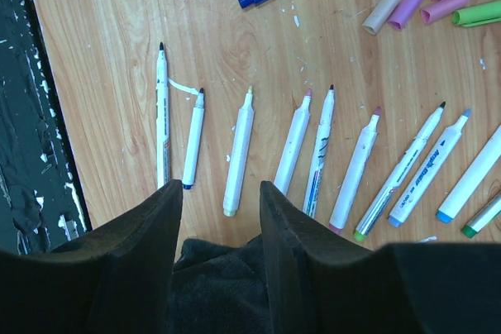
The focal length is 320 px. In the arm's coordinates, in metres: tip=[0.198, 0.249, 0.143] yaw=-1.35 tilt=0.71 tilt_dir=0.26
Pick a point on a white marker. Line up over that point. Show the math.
White marker: pixel (452, 134)
Spot straight below the gripper: (231, 146)
Error right in the image ≈ 0.179 m
Error up in the image ≈ 0.013 m
Image right, in the arm's axes = (cos(yaw), sin(yaw)) = (cos(-1.35), sin(-1.35)) = (0.219, -0.976)
Image up, in the arm's axes = (-sin(yaw), cos(yaw)) = (0.976, 0.219)
Move = error right × image right + error up × image up = 0.179 × (0.219, -0.976) + 0.013 × (0.976, 0.219) = (0.052, -0.172) m
Target = tip + move = (0.198, 0.249) + (0.052, -0.172) = (0.250, 0.077) m
Length of the move = √(0.052² + (-0.172)²) = 0.180 m
Already lined up (within 0.02 m)? 0.180 ≥ 0.02, so no
